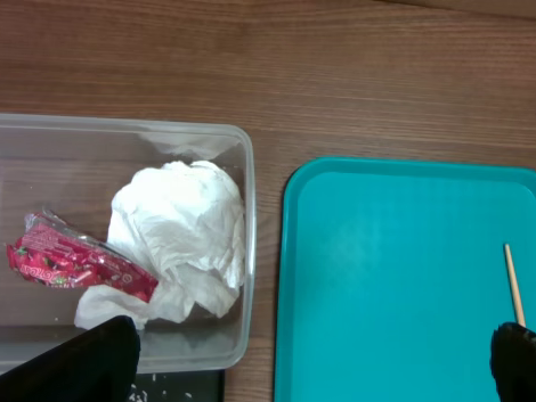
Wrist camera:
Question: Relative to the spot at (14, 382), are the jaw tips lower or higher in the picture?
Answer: higher

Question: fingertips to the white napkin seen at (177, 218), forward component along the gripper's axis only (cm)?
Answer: 23.6 centimeters

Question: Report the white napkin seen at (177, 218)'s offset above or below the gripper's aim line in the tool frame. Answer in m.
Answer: 0.090 meters down

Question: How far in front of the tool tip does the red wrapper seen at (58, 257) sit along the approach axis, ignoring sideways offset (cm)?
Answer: 19.9 centimeters

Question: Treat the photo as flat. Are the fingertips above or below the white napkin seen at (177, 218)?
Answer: below

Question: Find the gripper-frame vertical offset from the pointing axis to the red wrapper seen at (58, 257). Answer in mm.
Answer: 111 millimeters down

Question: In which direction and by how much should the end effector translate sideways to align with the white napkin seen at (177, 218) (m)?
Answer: 0.131 meters left

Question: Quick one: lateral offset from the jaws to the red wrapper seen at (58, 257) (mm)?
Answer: 228 millimeters left

